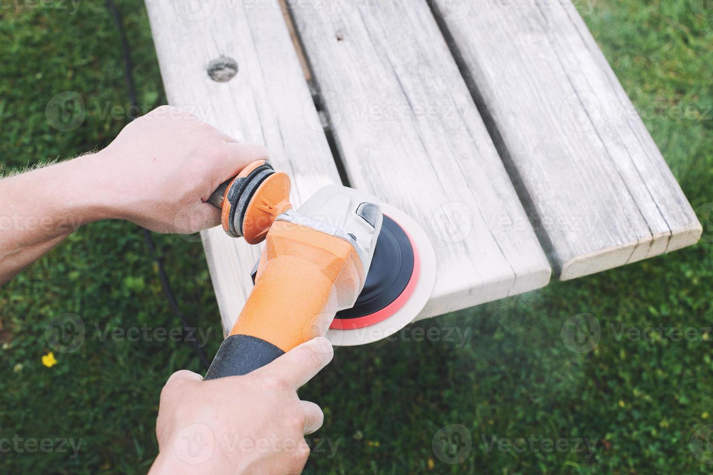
Looking at the picture, what's the actual width of the orange plastic casing?
A: 13.0 cm
B: 7.5 cm
C: 4.3 cm
-> B
How far away does the black sanding pad sit from the point where this was shot?
A: 75.5 cm
B: 35.0 cm
-> A
